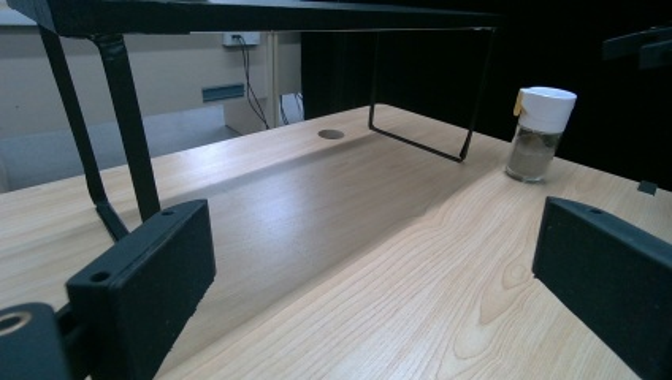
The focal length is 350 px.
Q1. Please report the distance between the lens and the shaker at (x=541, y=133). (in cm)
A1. Around 58.9 cm.

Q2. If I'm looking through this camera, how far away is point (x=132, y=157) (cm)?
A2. Close to 23.9 cm.

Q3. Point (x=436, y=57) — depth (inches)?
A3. 50.8 in or so.

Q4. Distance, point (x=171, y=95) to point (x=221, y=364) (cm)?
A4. It comes to 170.1 cm.

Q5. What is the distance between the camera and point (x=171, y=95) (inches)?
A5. Point (x=171, y=95) sits about 67.0 in away.

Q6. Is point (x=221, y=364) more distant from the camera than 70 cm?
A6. Nope

